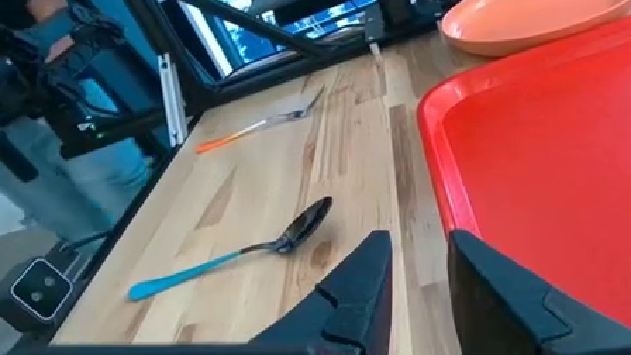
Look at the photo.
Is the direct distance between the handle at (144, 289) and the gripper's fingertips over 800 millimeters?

no

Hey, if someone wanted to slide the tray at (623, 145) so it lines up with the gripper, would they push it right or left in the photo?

left

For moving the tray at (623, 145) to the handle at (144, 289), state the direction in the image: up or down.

down

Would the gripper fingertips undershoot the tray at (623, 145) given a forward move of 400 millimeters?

no

